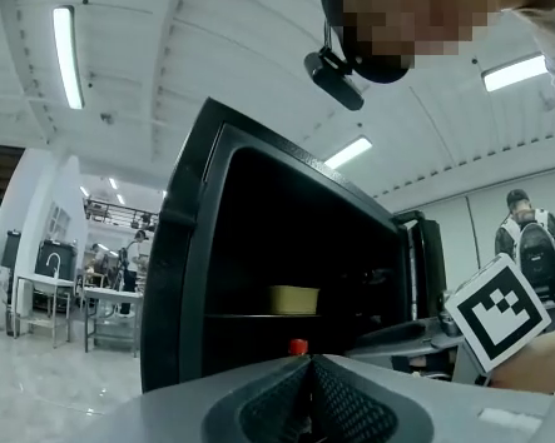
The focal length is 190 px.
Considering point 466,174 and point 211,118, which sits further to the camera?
point 466,174

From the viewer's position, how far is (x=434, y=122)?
1.754 meters

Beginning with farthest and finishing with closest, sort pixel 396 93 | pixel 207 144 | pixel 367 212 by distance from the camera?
pixel 396 93, pixel 367 212, pixel 207 144

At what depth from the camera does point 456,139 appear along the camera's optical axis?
1.826m

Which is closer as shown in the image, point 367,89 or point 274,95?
point 367,89

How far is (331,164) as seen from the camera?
235.2 centimetres

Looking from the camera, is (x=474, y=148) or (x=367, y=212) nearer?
(x=367, y=212)

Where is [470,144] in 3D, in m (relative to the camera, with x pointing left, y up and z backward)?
(-2.555, 1.243, -1.794)

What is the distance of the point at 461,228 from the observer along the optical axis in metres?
2.146

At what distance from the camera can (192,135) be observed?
5.40 inches

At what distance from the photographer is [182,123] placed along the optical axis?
240.8 cm

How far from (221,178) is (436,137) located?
9.708 ft

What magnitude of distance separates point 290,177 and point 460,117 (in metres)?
2.786

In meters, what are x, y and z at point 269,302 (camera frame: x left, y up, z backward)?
(0.016, -0.139, -0.311)

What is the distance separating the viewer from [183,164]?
12.9 centimetres

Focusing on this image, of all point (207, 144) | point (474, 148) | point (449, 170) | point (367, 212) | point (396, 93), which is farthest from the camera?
point (449, 170)

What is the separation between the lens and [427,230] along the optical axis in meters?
0.283

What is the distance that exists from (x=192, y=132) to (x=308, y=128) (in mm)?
2512

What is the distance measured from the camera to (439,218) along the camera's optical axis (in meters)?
2.516

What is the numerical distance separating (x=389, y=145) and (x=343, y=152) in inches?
31.44

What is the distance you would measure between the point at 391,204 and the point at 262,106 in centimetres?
274.9

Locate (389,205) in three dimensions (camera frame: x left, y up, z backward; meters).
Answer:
(-2.110, 0.372, -3.275)

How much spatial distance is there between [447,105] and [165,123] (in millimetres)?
3389
